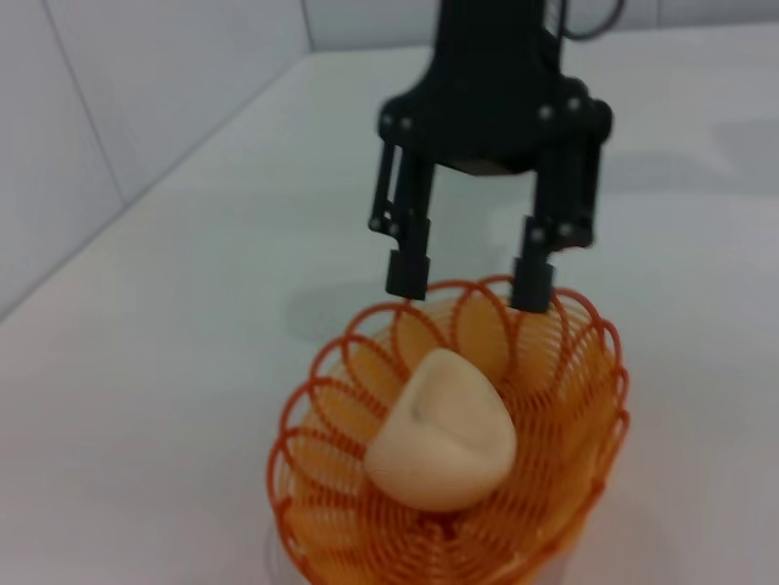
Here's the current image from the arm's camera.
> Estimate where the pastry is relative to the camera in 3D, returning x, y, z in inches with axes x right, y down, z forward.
[0.9, 2.0, 10.9]
